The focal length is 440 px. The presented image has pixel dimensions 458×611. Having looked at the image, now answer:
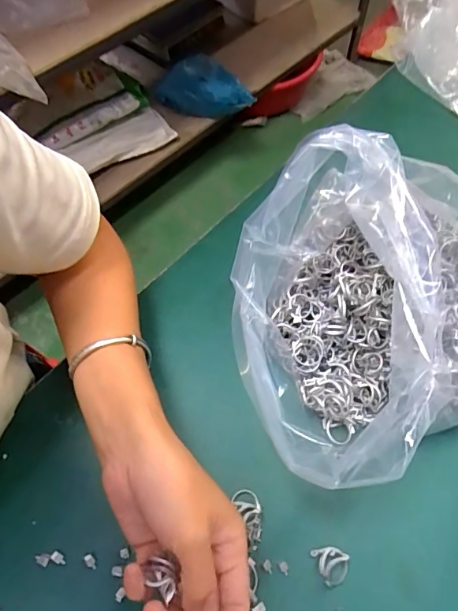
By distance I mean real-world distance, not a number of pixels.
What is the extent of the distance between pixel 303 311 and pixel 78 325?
0.615 ft

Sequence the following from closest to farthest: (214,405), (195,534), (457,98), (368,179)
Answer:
(195,534) < (368,179) < (214,405) < (457,98)

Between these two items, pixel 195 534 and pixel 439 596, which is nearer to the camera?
pixel 195 534

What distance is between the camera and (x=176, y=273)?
0.439 metres

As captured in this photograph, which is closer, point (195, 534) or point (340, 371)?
point (195, 534)

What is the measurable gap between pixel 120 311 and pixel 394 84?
48.7 cm

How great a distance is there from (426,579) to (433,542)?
25mm

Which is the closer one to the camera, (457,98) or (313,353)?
(313,353)

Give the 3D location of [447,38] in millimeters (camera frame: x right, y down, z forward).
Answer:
(275, -338, 558)

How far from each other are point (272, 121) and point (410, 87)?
1.054 m

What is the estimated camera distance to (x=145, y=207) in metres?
1.425

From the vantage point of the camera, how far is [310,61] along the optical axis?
1417 mm

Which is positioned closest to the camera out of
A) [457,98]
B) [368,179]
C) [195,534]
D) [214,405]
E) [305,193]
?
[195,534]

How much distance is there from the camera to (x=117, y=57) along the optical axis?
145.1cm

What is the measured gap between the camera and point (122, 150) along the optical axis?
3.982 feet

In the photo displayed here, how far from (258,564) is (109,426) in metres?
0.152

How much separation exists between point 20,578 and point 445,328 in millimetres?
354

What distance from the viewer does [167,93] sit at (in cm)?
127.3

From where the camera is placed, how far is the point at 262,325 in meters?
0.349

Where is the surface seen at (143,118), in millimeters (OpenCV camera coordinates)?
(-250, -544, 1250)

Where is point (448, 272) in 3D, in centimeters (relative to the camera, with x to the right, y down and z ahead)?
(17.4, -2.7, 35.7)

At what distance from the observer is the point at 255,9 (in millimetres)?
1455

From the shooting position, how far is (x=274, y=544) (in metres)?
0.328
